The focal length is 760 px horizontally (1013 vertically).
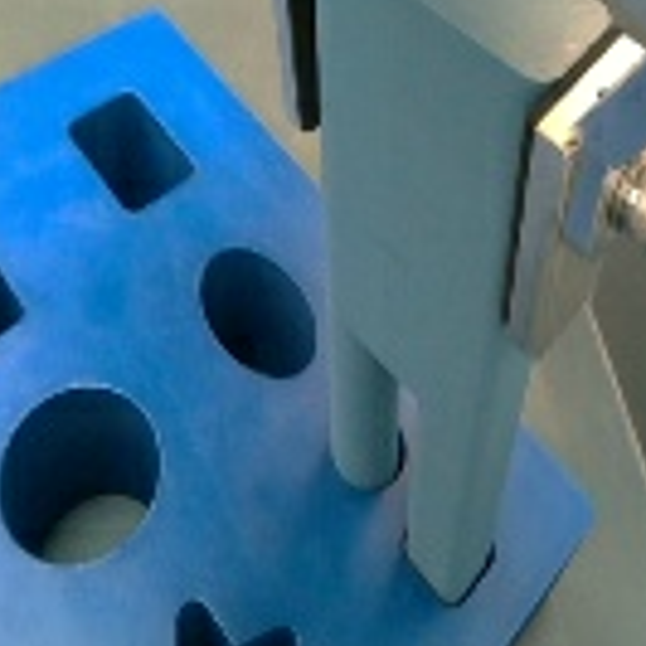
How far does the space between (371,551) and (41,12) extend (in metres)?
0.279

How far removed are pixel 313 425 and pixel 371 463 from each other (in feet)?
0.082

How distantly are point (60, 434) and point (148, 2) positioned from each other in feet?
0.701

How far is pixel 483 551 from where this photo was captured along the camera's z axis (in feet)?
0.659

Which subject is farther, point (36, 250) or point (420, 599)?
point (36, 250)

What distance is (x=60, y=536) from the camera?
0.260m

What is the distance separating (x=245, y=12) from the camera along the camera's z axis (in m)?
0.401

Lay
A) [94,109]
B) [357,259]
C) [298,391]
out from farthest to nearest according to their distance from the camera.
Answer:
1. [94,109]
2. [298,391]
3. [357,259]

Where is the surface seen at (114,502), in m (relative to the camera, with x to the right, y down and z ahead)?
(-0.071, 0.046, 0.267)

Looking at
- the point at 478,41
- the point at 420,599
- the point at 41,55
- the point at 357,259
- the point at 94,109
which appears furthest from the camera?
the point at 41,55

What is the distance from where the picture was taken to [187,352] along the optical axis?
0.244 metres

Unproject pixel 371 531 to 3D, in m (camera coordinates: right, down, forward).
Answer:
(0.015, 0.046, 0.221)

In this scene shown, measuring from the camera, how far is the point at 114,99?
0.966ft

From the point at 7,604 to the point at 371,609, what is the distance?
9.5 centimetres

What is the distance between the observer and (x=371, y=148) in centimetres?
14.1

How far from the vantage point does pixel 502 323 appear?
0.465 feet

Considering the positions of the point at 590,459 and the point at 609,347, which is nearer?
the point at 590,459

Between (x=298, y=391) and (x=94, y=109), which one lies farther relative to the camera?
(x=94, y=109)

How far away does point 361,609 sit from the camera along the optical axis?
20.9 cm

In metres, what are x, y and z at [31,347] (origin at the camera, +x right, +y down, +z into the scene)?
(-0.088, 0.006, 0.239)

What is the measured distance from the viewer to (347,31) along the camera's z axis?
13.2cm

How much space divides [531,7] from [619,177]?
0.026 m

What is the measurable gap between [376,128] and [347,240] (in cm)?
2.7
